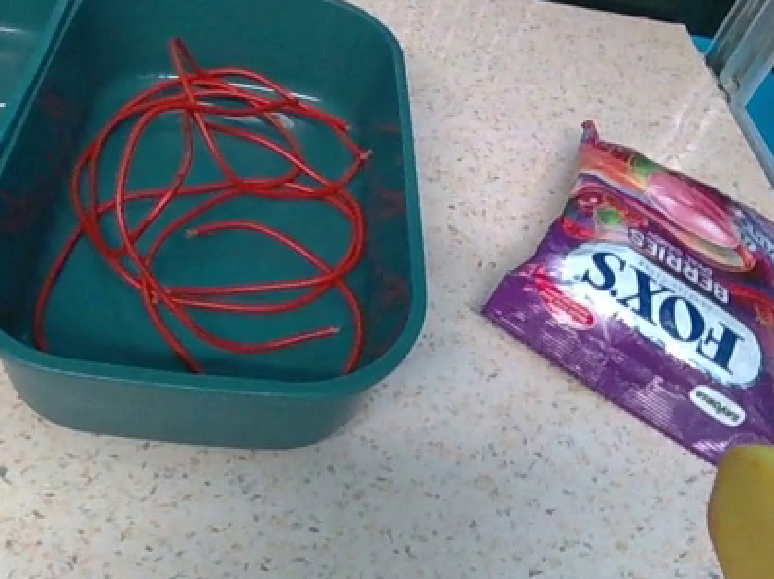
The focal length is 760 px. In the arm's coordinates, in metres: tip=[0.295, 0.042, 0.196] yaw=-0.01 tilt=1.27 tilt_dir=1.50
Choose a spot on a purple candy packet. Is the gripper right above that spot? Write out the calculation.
Purple candy packet: at (658, 284)
Going straight down, the gripper lands: below the image
Error right in the image: about 0.173 m
Error up in the image: about 0.176 m
Image right, in the arm's axes = (cos(yaw), sin(yaw)) = (cos(-0.01), sin(-0.01)) = (1.000, -0.010)
Image up, in the arm's axes = (-sin(yaw), cos(yaw)) = (0.010, 1.000)
Move = error right * image right + error up * image up = 0.173 * (1.000, -0.010) + 0.176 * (0.010, 1.000) = (0.175, 0.174) m
Target = tip + move = (0.295, 0.042) + (0.175, 0.174) = (0.470, 0.216) m
Length of the move = sqrt(0.175^2 + 0.174^2) = 0.247 m
Lined up (within 0.02 m)? 0.247 >= 0.02, so no
